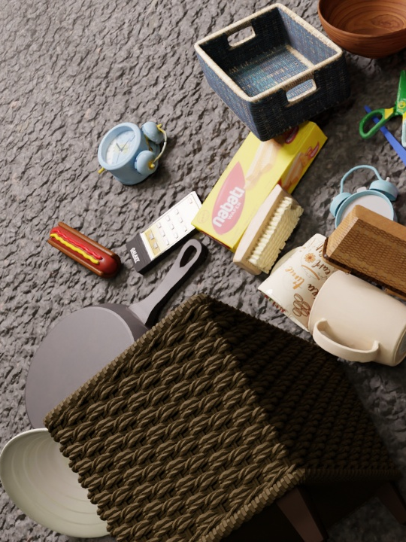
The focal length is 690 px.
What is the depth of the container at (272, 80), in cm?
93.3
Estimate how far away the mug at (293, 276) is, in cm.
84.7
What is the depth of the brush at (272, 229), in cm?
89.1
